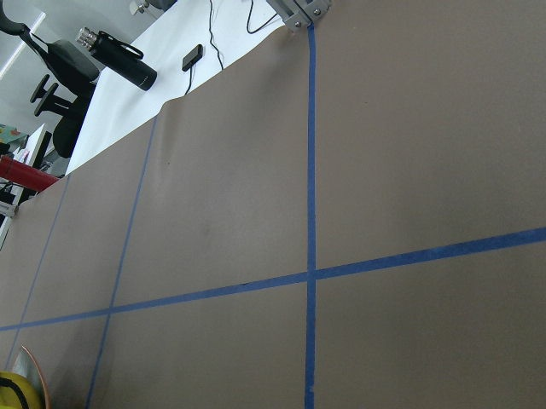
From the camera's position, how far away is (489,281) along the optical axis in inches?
11.31

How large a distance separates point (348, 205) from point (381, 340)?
134 millimetres

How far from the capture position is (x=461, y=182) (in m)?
0.329

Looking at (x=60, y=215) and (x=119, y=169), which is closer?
(x=119, y=169)

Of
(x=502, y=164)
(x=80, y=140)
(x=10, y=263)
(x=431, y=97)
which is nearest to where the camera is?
(x=502, y=164)

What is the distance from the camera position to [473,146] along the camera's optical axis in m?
0.334

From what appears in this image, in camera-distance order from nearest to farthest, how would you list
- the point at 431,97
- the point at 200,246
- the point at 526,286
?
1. the point at 526,286
2. the point at 431,97
3. the point at 200,246

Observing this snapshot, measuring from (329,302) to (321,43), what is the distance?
348 millimetres

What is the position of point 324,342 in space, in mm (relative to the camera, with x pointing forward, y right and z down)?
(358, 47, 127)

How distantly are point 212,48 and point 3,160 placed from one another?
72.1 centimetres

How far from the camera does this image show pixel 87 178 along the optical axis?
953mm

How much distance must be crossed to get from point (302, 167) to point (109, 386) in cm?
41.6

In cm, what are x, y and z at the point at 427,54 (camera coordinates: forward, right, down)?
(40.3, 15.8, -15.2)

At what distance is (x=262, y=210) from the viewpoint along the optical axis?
0.483m

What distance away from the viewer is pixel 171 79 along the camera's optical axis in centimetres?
111.1

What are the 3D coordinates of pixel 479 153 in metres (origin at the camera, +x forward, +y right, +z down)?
(0.329, 0.172, -0.041)

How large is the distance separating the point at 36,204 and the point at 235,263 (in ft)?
3.117

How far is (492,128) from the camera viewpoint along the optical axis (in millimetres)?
329

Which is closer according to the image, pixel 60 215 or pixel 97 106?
pixel 60 215

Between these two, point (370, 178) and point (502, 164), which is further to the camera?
point (370, 178)

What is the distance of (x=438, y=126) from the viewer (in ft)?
1.193

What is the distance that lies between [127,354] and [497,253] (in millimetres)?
495

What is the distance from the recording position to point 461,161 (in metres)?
0.336
